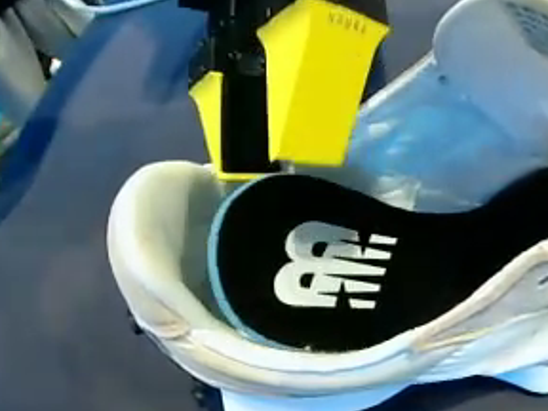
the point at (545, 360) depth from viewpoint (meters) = 0.118
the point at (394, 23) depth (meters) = 0.334
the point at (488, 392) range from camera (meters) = 0.153
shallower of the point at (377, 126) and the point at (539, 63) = point at (539, 63)
